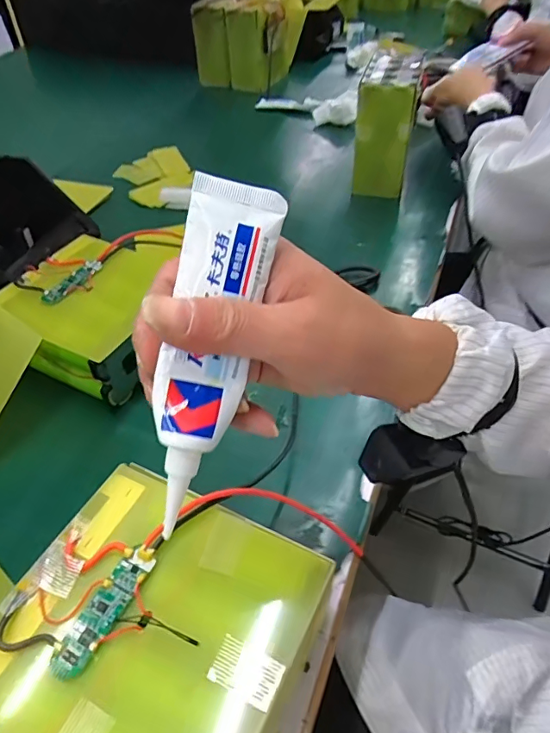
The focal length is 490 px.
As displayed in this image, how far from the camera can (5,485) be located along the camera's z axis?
1.246 feet

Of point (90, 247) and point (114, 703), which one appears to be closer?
point (114, 703)

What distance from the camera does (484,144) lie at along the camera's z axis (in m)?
0.599

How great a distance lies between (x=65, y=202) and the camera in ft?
1.846

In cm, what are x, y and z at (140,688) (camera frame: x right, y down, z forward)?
(-6.1, 14.7, 22.5)

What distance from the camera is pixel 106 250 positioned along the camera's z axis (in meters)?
0.485

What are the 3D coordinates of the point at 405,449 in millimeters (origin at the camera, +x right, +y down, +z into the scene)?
(79, 50, 296)

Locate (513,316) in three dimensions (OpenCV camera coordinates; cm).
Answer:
(32.6, -6.9, 67.2)

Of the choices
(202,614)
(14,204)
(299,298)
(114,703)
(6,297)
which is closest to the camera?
(299,298)

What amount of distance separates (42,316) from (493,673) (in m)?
0.452

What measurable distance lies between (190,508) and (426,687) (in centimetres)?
25.2

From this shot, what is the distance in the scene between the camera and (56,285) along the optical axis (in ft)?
1.443

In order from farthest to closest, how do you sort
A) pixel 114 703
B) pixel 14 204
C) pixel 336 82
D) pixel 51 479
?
1. pixel 336 82
2. pixel 14 204
3. pixel 51 479
4. pixel 114 703

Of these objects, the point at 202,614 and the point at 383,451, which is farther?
the point at 383,451

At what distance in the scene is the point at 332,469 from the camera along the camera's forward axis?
38.0 cm

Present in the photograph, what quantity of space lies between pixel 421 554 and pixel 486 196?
0.764 meters

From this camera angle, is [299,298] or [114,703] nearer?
[299,298]

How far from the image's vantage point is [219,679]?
22.5 cm

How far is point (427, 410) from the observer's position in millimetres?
265

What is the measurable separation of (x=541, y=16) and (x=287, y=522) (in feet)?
4.482

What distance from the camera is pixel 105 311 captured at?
422 mm

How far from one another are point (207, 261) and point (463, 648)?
0.371 meters

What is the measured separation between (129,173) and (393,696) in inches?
29.32
